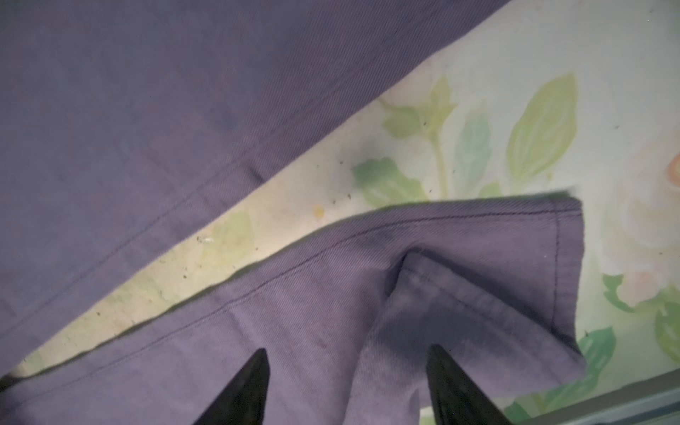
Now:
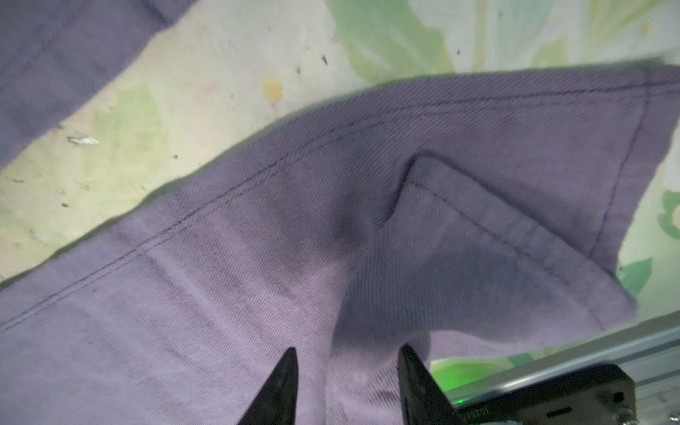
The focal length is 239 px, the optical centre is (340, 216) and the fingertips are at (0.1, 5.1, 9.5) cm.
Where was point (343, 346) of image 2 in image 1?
[361, 388]
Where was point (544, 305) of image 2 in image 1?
[506, 356]
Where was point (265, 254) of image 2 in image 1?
[307, 313]
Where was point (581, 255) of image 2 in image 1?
[530, 321]
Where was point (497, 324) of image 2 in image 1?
[472, 369]
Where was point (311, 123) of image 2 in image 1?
[341, 231]
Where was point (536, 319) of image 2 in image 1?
[501, 367]
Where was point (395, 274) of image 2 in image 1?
[399, 331]
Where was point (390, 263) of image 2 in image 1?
[395, 323]
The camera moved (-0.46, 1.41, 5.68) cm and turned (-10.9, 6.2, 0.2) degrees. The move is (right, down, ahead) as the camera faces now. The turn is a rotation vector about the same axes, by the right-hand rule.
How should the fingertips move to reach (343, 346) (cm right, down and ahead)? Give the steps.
Same point in image 1: (361, 388)
Lens distortion: small, but non-square pixels can throw off triangulation
Estimated depth ~ 11.4 cm
Right of the camera ~ 0.2 cm
Down from the camera ~ 5.8 cm
Offset = (right, down, depth) - fingertips = (0.2, 5.8, 11.4) - (0.1, 5.1, 9.5) = (0.1, 0.7, 1.9) cm
Between the fingers? maybe
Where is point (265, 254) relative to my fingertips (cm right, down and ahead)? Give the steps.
Same point in image 1: (307, 313)
Lens distortion: small
Without the rotation = (307, 313) rotated by (10.9, -6.2, -0.2) degrees = (283, 265)
Shift in x = 283 - 265 = 18 px
Pixels from centre = 283 - 340 = -57 px
Depth = (focal length * move right - pixels from centre * move ahead) / shift = (239 * (-0.46) - (-57) * 5.68) / 18 = (-109.94 - (-323.76)) / 18 = 213.82 / 18 = 11.9 cm
Right of the camera ~ -3.8 cm
Down from the camera ~ 1.7 cm
Offset = (right, down, depth) - fingertips = (-3.8, 1.7, 11.9) - (0.1, 5.1, 9.5) = (-3.9, -3.4, 2.4) cm
Between the fingers? no
